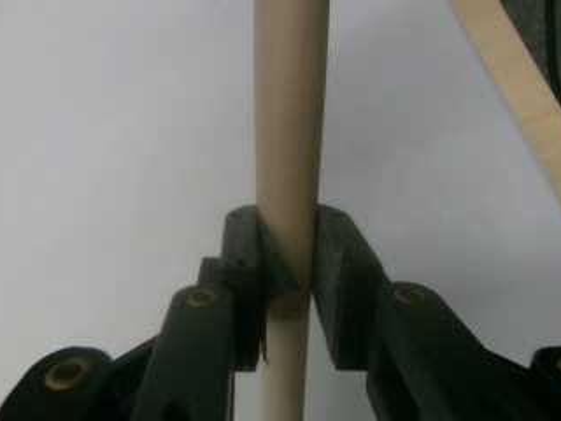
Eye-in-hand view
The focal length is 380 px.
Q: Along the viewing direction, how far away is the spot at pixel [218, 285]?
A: 7.5cm
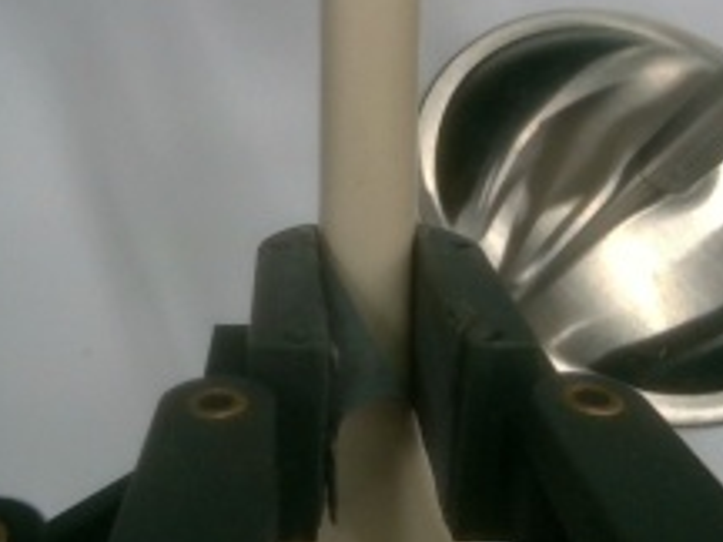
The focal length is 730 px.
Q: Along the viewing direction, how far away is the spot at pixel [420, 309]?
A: 9.5cm
